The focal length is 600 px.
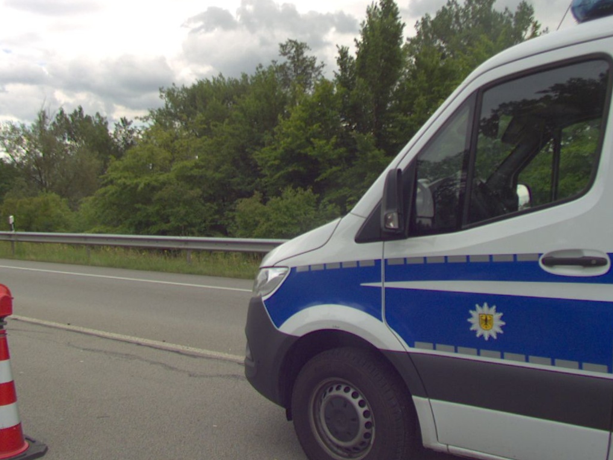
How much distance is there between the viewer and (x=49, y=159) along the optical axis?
49.6 metres

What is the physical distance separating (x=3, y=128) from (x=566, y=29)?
178ft

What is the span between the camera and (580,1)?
2.75 meters

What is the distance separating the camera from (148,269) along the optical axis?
14.2 m

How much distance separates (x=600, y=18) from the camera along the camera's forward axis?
2.65 m

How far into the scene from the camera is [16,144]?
1886 inches

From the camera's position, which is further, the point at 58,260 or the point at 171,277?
the point at 58,260

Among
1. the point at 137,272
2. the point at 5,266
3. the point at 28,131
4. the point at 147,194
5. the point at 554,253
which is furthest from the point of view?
the point at 28,131

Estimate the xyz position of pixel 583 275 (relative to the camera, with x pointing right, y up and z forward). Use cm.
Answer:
(112, -18, 260)

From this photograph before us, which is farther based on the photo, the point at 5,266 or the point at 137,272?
the point at 5,266

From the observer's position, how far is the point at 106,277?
13.2 metres

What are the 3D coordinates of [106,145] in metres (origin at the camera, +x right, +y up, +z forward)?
(-25.17, 10.30, 73.16)

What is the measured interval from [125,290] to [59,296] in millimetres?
1165

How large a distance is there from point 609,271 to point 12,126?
52.5m

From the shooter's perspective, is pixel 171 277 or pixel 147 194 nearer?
pixel 171 277

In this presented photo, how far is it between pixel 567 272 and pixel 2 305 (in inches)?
345

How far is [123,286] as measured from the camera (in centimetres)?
1145

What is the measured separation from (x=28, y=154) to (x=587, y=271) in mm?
52086

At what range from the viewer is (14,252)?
1989cm

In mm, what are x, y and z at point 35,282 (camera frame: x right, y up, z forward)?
(-5695, -1068, 12202)

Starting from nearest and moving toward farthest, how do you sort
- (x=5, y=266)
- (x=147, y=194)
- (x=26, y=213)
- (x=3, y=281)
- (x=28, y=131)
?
(x=3, y=281)
(x=5, y=266)
(x=147, y=194)
(x=26, y=213)
(x=28, y=131)

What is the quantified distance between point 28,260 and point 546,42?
1703 centimetres

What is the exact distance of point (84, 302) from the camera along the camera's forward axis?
31.2 ft
